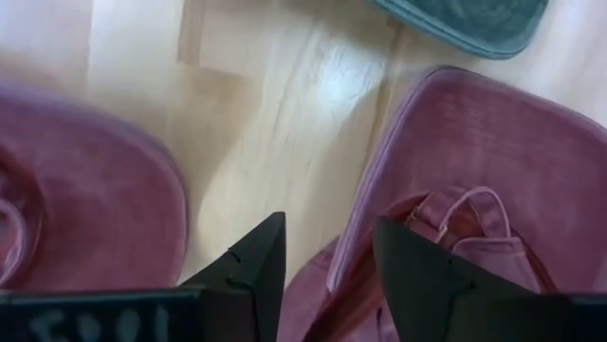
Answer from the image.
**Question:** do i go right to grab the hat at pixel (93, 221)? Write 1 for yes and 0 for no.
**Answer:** 0

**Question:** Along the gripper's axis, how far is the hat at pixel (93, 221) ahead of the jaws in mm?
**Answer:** 63 millimetres

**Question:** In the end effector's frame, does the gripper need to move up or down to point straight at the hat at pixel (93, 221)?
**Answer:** down

